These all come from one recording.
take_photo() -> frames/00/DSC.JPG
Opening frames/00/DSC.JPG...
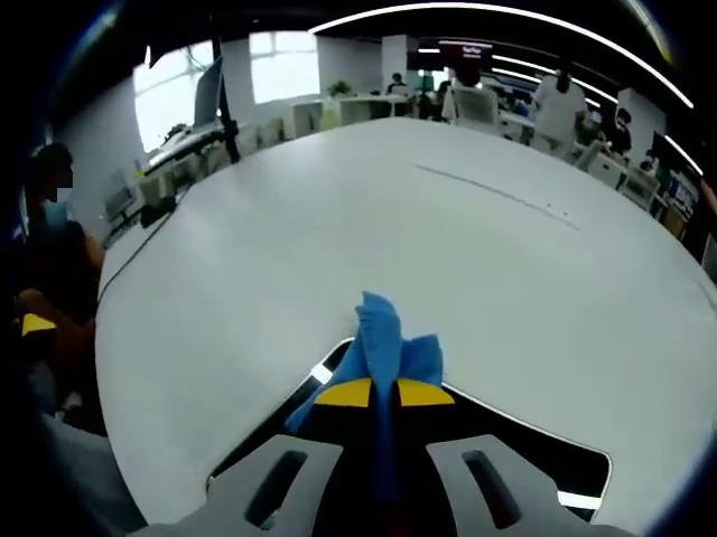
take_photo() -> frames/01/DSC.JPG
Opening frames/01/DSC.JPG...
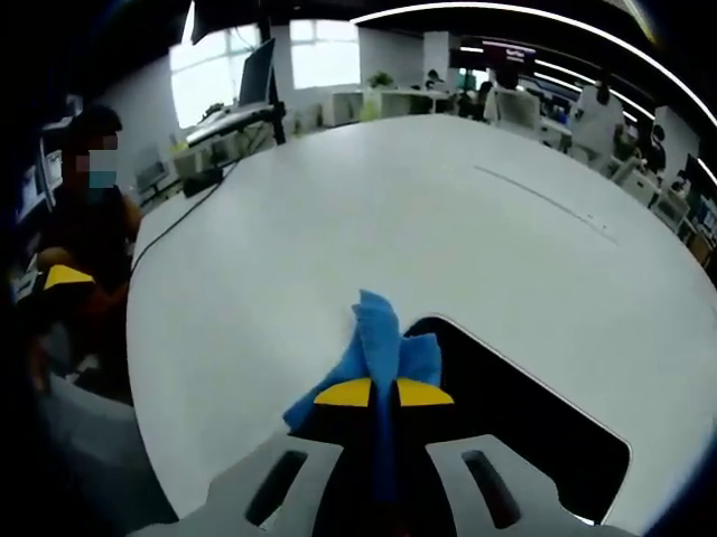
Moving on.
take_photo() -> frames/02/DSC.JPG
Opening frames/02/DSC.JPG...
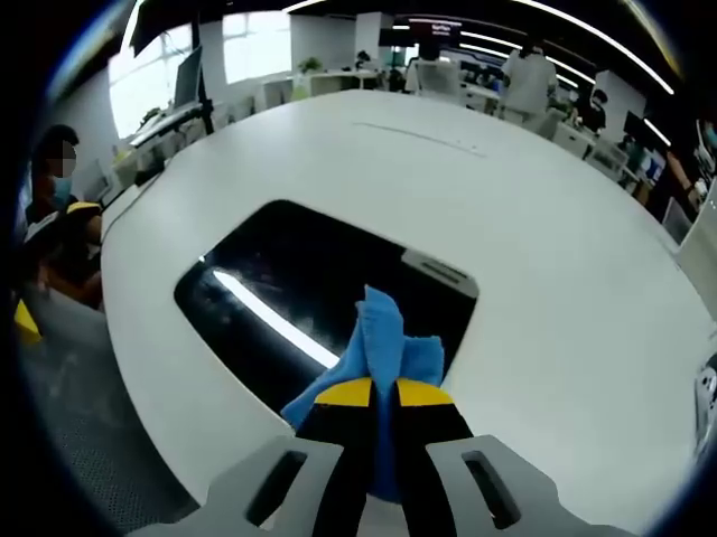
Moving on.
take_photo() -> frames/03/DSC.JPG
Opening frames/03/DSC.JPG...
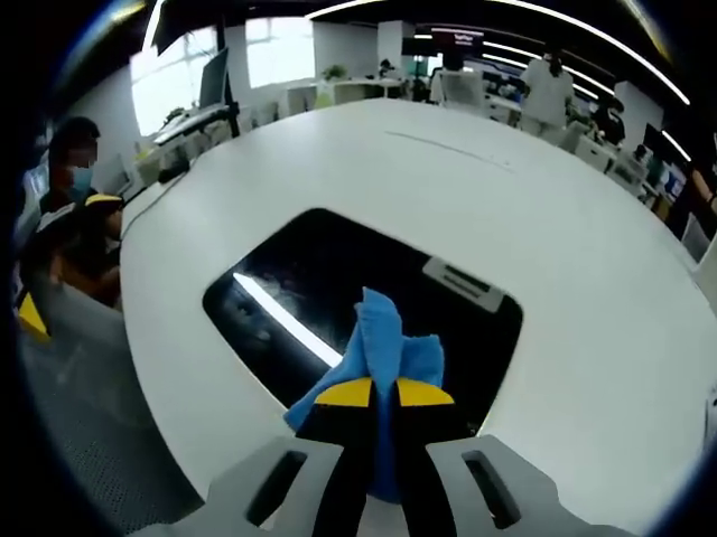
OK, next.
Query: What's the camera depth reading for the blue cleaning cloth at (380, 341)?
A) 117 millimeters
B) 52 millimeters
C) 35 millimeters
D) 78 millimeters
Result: A
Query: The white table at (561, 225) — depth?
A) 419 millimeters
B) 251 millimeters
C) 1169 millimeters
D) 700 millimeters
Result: B
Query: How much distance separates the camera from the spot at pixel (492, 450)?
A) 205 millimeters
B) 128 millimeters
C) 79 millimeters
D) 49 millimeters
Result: D
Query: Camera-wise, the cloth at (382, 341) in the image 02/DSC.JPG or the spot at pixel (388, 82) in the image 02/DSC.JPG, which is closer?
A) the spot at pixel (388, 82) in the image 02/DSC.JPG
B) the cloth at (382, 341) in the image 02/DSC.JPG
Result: B
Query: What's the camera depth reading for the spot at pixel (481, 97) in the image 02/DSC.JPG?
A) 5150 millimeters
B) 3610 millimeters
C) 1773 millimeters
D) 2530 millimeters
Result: C
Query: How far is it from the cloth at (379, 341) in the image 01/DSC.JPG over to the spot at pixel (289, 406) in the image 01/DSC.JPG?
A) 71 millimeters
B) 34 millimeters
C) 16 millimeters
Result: A
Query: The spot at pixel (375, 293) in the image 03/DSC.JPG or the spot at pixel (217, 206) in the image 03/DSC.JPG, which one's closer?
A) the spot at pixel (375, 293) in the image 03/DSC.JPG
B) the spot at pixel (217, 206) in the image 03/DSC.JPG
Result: A
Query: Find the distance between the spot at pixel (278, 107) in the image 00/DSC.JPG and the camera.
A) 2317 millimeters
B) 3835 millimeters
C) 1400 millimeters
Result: B
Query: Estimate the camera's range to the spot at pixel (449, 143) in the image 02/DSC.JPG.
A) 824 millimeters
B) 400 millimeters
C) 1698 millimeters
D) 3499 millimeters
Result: B
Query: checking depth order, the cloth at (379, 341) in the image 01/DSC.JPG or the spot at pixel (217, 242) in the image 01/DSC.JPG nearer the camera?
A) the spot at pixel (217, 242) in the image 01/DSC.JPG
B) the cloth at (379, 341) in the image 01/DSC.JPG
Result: B
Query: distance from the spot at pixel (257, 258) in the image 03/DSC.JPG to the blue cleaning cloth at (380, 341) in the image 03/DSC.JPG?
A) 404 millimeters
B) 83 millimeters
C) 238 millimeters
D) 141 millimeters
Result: D
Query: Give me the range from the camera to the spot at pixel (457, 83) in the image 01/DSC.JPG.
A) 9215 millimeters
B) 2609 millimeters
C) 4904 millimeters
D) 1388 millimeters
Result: B
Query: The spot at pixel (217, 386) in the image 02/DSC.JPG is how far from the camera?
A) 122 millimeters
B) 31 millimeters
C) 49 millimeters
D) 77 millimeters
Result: A
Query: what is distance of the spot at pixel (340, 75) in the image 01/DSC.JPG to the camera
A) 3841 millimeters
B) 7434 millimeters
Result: A
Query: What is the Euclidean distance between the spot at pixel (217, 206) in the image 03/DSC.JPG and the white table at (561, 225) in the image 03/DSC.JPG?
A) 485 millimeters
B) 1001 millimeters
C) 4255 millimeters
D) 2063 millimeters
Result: A
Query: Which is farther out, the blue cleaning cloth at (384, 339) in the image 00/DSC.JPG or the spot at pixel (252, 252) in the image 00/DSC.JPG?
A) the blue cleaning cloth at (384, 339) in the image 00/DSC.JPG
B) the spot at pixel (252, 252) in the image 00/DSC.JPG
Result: B
